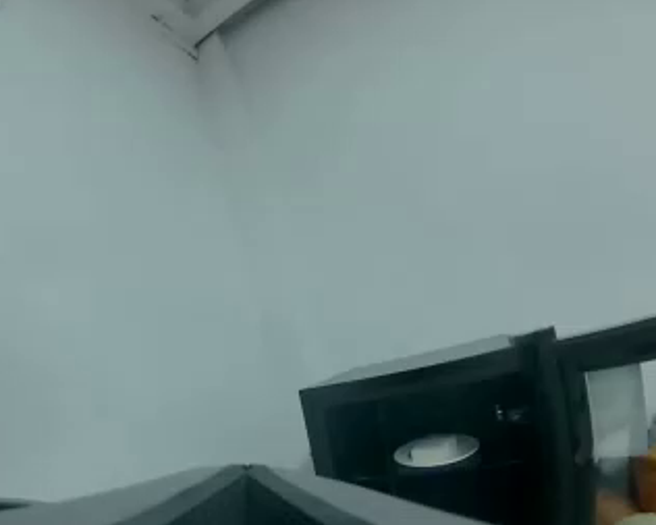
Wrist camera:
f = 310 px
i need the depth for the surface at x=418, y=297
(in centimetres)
91.8 centimetres
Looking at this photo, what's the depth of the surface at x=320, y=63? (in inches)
46.6 inches
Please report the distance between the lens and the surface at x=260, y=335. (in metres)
1.000 metres
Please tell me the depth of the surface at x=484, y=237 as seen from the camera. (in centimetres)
88.9 centimetres
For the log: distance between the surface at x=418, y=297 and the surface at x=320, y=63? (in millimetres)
962 millimetres
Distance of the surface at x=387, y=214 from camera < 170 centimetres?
Yes
